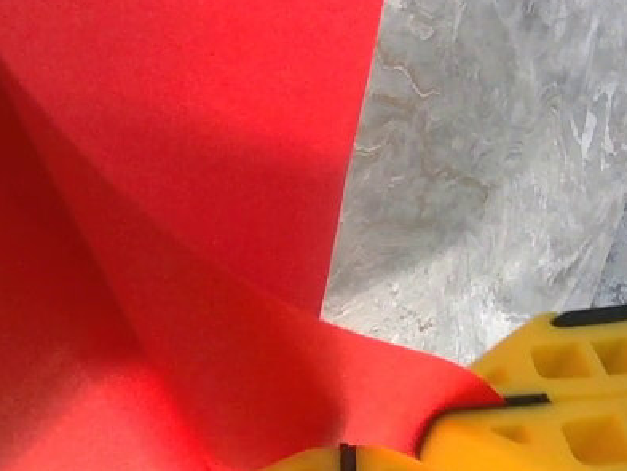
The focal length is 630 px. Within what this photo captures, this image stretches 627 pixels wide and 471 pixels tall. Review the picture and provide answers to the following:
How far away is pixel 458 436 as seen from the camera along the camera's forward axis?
4.43 inches

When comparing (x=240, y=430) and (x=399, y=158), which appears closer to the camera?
(x=240, y=430)

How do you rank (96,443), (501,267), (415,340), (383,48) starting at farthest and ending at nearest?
(501,267), (415,340), (383,48), (96,443)

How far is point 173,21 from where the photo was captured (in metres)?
0.086

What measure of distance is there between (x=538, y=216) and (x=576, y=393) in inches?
7.38

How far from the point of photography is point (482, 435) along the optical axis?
0.363 feet

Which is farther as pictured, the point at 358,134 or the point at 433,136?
the point at 433,136

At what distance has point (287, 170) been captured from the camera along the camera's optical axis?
0.382 feet

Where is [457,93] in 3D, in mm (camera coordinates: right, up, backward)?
(39, 39, -171)

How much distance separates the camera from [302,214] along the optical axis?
12.5 cm

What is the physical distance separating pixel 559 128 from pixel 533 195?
0.031 meters

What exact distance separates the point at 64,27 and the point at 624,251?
589mm

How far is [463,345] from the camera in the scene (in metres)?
0.258

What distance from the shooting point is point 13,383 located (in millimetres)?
83

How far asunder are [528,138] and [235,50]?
171mm

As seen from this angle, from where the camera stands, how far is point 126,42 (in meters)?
0.081

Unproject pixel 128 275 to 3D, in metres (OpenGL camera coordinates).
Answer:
(-0.026, -0.006, -0.088)

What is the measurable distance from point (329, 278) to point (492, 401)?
4.8 cm

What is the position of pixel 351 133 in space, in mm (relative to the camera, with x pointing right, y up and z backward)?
(8, 21, -129)

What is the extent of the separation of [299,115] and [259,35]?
0.019m

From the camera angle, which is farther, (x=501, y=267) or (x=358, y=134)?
(x=501, y=267)

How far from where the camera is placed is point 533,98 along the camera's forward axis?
225mm

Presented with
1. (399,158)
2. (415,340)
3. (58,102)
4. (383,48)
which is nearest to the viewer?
(58,102)
